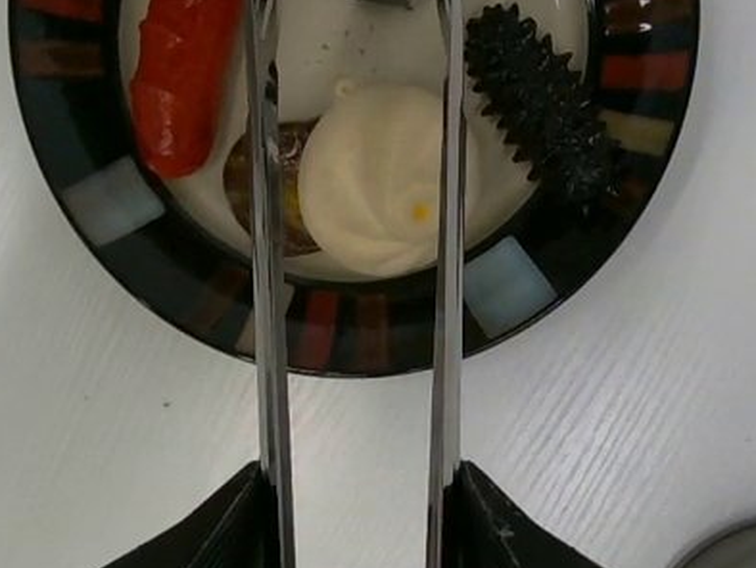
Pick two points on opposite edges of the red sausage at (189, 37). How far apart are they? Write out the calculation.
Real size ≈ 2.9 cm
Opposite edges: (140, 27), (232, 46)
Apparent size = √((232 − 140)² + (46 − 27)²) = 94 px
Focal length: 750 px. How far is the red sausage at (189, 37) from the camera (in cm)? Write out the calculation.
Distance from the camera = focal length × real size / apparent size = 750 × 2.9 / 94 = 23.1 cm
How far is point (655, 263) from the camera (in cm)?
27.1
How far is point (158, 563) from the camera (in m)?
0.093
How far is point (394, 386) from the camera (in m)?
0.283
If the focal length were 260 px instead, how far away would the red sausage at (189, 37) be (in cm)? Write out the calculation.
Distance from the camera = focal length × real size / apparent size = 260 × 2.9 / 94 = 8.0 cm
